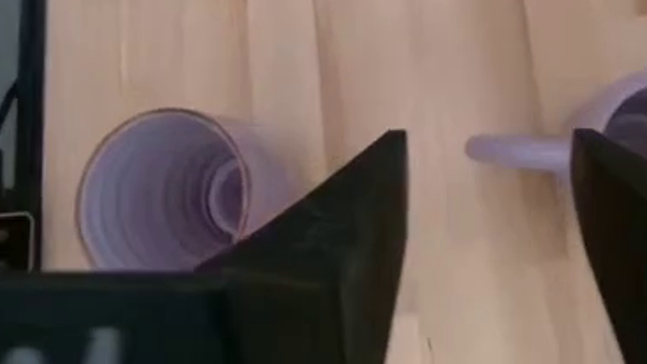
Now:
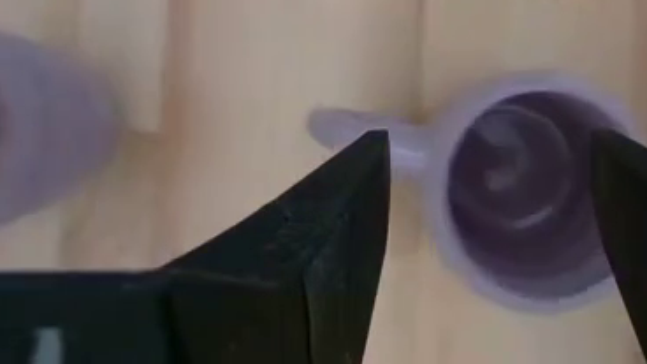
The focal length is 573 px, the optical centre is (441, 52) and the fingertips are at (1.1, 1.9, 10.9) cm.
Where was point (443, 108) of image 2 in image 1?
[566, 120]
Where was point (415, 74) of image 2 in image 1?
[534, 97]
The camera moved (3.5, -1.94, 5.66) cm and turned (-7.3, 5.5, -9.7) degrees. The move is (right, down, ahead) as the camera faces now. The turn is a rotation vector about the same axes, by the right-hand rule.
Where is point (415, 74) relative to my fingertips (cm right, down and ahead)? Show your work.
In image 1: (534, 97)
Lens distortion: small
Corrected for the turn = (534, 97) rotated by (7.3, -5.5, 9.7) degrees = (476, 34)
Disparity in x = 476 - 415 = 61 px
Pixels from centre = 476 - 441 = 35 px
Depth = (focal length * move right - pixels from centre * move ahead) / disparity = (573 * 3.5 - 35 * 5.66) / 61 = (2005.5 - 198.1) / 61 = 1807.4 / 61 = 29.6 cm
Right of the camera = (x - centre x) * depth / focal length = (415 - 441) * 29.6 / 573 = -1.3 cm
Down from the camera = (y - centre y) * depth / focal length = (74 - 52) * 29.6 / 573 = 1.1 cm
From the fingertips = (right, down, depth) - fingertips = (-1.3, 1.1, 29.6) - (1.1, 1.9, 10.9) = (-2.4, -0.8, 18.7) cm
Between the fingers? no
